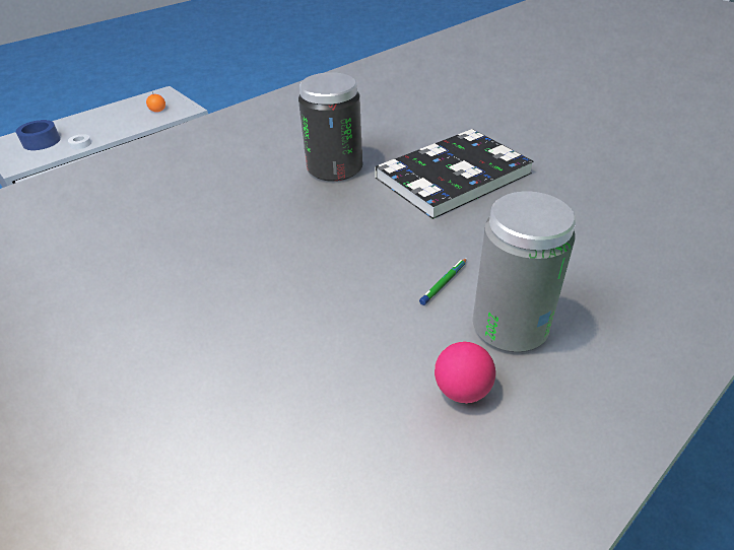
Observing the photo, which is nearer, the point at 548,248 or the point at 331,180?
the point at 548,248

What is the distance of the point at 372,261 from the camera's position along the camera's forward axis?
0.686 meters

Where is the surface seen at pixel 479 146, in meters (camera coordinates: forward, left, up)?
(0.854, -0.175, 0.199)

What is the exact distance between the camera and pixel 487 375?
0.492 meters

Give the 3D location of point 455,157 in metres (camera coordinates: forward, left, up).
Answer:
(0.831, -0.133, 0.177)

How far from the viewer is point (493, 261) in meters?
0.507

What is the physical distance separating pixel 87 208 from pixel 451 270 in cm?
52.3

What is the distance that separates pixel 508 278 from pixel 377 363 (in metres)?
0.159

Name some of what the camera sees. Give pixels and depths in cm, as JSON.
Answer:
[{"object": "book", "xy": [453, 172], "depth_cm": 80.0}, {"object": "jar", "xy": [522, 269], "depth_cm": 49.1}, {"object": "ball", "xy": [465, 371], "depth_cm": 48.8}]

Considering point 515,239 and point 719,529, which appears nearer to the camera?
point 515,239

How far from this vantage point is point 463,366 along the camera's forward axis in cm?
48.9

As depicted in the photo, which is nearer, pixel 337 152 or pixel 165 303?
pixel 165 303

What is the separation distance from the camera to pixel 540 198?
1.688 feet

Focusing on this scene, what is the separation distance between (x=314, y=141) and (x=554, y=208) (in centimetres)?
39.9

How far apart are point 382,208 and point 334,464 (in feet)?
1.286

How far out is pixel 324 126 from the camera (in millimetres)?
766

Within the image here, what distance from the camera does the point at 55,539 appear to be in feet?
1.447

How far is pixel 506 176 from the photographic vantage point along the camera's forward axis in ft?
2.615
